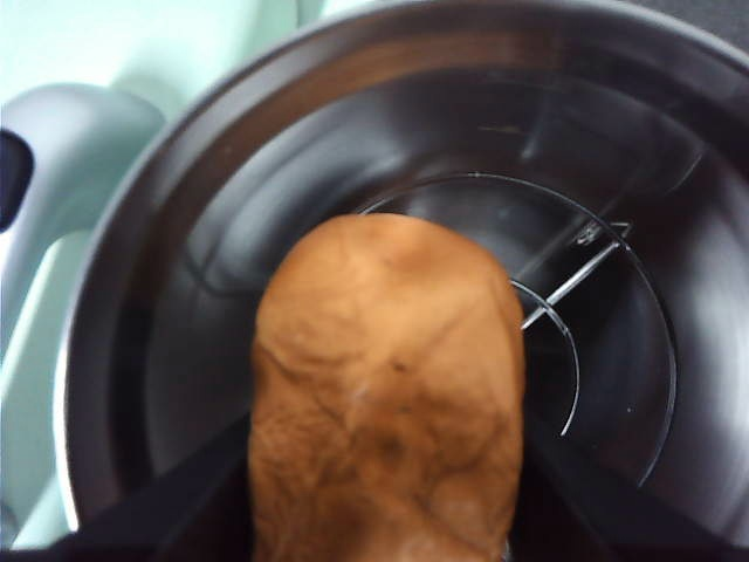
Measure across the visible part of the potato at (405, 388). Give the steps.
Actual span: about 4.4 cm
Endpoints: (254, 388), (523, 388)
Apparent span = 523 - 254 = 269 px
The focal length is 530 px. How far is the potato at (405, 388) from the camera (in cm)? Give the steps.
Depth = focal length * actual span / apparent span = 530 * 4.4 / 269 = 8.7 cm
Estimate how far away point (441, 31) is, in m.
0.120
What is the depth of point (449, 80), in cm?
12.8
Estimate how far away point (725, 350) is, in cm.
15.0
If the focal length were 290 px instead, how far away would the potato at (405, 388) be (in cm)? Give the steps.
Depth = focal length * actual span / apparent span = 290 * 4.4 / 269 = 4.7 cm
